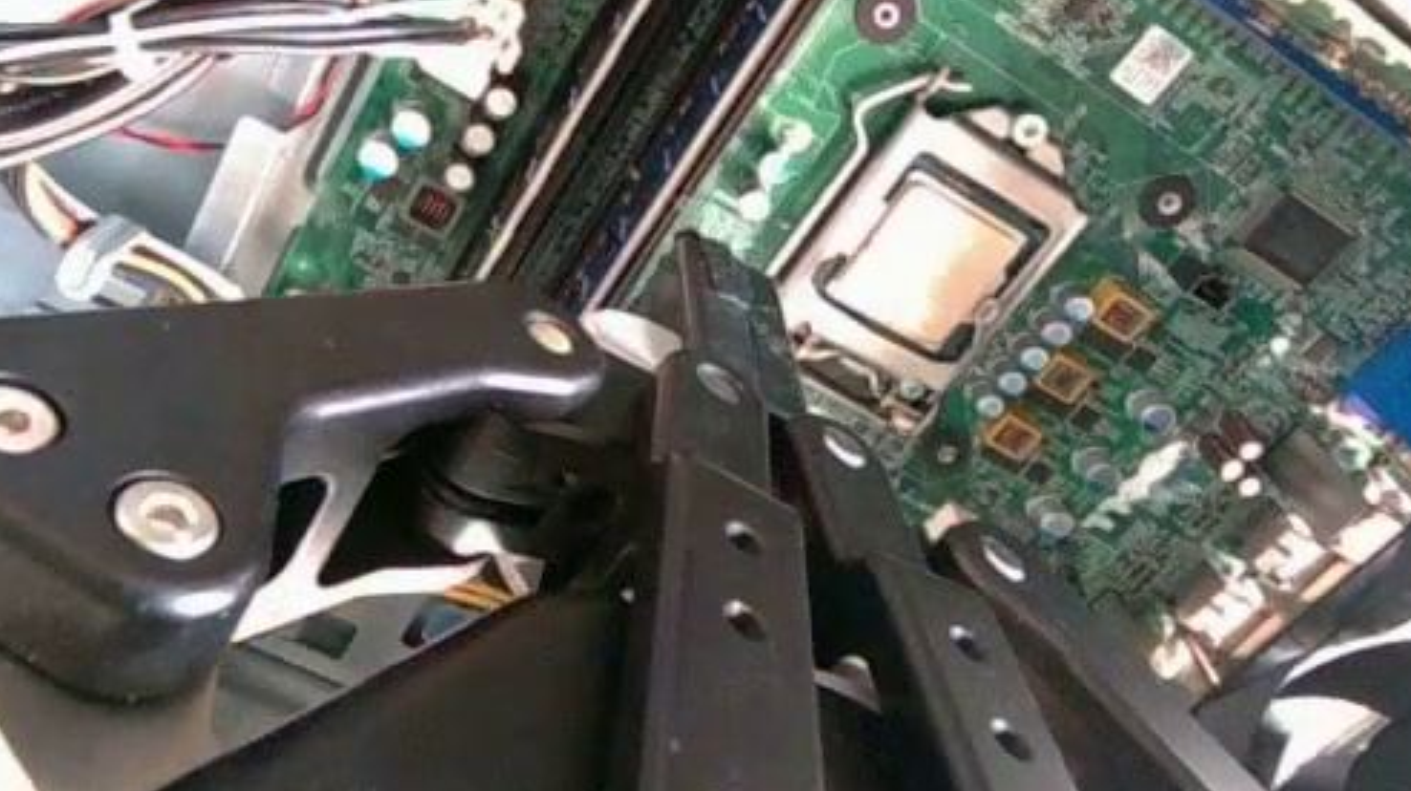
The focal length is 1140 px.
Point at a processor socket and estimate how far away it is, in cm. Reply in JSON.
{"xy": [944, 224], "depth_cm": 23.7}
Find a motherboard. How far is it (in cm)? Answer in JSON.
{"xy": [1091, 44], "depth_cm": 22.4}
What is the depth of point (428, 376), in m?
0.102
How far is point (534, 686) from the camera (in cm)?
8.0
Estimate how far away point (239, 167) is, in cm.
24.4
